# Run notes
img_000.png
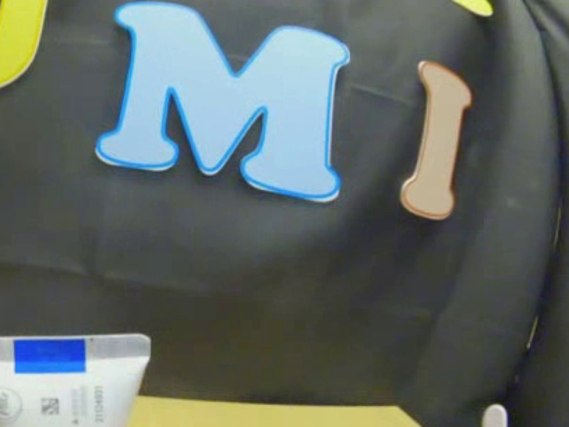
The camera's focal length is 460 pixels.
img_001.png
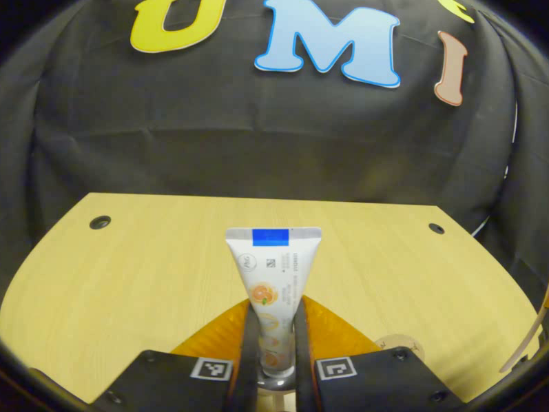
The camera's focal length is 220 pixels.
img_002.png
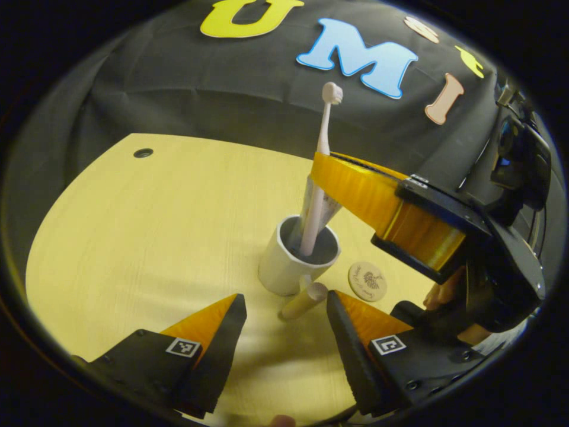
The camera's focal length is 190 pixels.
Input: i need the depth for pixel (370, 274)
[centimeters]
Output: approximately 35.2 centimeters
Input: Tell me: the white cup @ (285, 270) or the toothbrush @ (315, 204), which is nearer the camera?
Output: the toothbrush
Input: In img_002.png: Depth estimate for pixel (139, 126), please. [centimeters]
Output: approximately 49.8 centimeters
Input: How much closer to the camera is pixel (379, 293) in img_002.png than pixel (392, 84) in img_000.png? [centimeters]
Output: 47.4 centimeters
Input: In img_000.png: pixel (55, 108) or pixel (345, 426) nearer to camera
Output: pixel (55, 108)
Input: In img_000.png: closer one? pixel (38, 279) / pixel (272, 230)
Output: pixel (38, 279)
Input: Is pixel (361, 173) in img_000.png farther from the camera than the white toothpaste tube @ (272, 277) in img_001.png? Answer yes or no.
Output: yes
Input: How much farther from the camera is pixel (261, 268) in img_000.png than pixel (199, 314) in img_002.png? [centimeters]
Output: 60.4 centimeters
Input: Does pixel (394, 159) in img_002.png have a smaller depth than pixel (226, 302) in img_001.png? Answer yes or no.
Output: no
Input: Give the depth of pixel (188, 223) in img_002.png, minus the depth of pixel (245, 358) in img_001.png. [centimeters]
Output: 23.5 centimeters
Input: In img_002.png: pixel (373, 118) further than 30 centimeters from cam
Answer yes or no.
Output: yes
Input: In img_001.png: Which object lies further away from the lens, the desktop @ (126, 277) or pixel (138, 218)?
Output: pixel (138, 218)
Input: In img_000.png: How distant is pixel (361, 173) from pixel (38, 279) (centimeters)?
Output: approximately 56.6 centimeters
